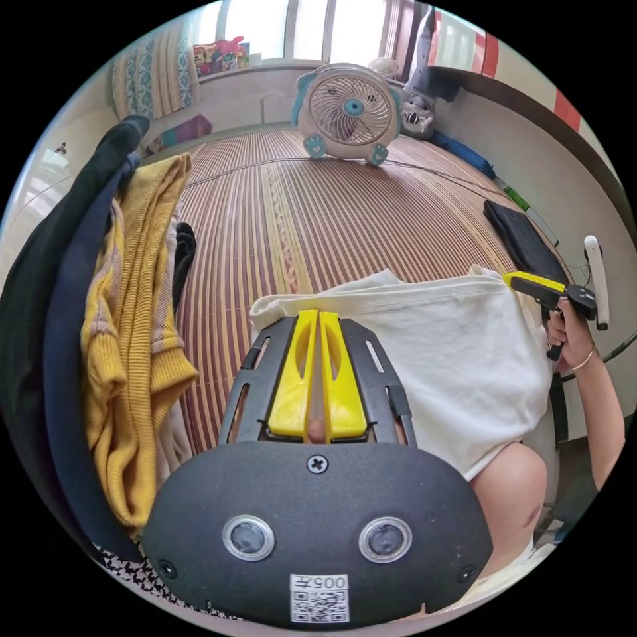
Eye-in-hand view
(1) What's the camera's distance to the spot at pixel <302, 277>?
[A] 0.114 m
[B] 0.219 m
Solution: B
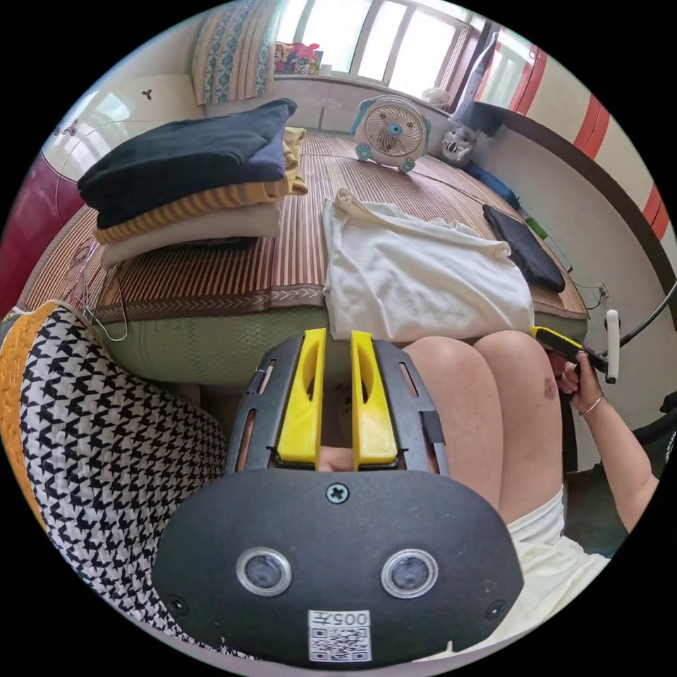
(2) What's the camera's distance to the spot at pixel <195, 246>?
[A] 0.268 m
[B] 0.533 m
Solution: A
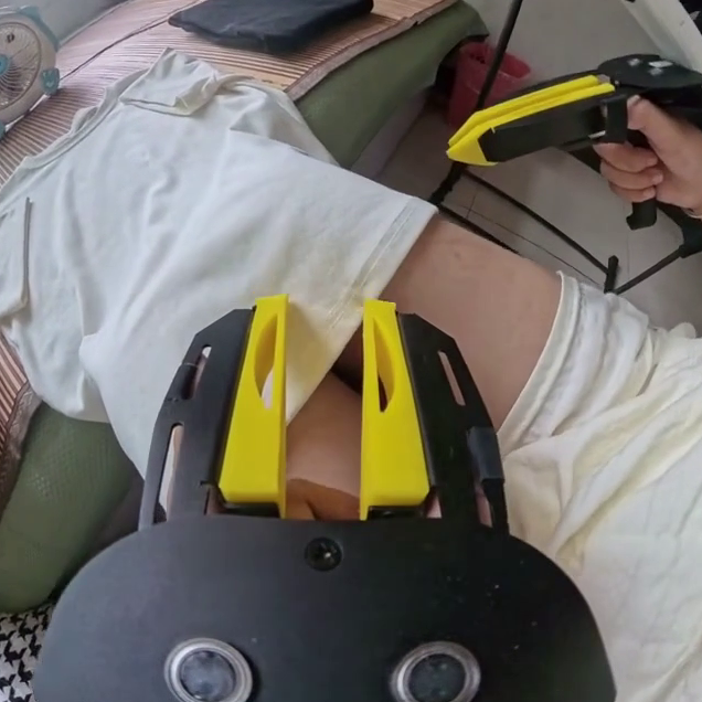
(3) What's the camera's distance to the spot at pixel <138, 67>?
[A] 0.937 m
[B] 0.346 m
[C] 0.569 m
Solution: B
